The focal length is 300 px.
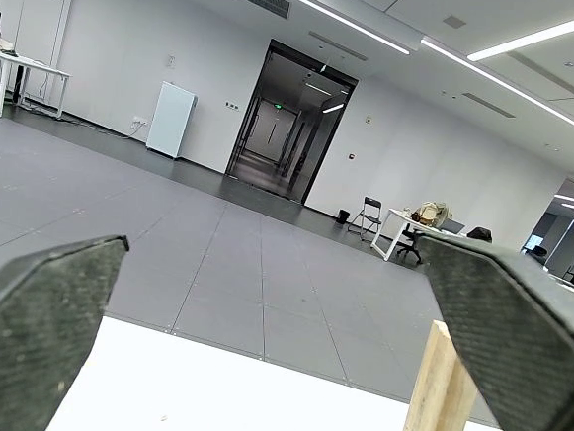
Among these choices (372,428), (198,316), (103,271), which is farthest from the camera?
(198,316)

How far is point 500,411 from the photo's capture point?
0.061 metres

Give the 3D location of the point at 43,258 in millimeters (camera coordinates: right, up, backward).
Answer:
(-51, -9, -63)

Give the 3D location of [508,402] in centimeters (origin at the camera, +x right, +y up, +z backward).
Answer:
(4.5, -3.8, -5.8)

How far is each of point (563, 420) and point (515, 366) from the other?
1.1 centimetres

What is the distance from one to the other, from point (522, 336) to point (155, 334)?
436mm

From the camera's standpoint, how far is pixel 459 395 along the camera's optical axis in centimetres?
17.4

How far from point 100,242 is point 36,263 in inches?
0.82

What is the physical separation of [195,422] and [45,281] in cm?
32.7

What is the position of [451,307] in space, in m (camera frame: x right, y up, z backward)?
(0.043, -0.024, -0.077)

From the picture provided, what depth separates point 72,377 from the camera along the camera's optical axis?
0.069 meters

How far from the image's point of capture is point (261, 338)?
5.695ft

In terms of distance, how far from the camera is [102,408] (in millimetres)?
286

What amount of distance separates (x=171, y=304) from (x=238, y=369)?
1.472m

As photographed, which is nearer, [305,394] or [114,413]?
[114,413]

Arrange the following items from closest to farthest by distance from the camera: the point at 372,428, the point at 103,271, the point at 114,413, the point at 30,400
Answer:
the point at 30,400 < the point at 103,271 < the point at 114,413 < the point at 372,428

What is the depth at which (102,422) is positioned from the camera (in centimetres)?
27.5

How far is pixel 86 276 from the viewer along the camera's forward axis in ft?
0.248

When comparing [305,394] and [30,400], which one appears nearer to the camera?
[30,400]

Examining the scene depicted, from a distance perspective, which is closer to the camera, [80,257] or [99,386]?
[80,257]

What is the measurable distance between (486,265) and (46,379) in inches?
3.79

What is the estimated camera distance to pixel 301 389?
16.14 inches

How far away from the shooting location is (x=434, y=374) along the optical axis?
0.181m
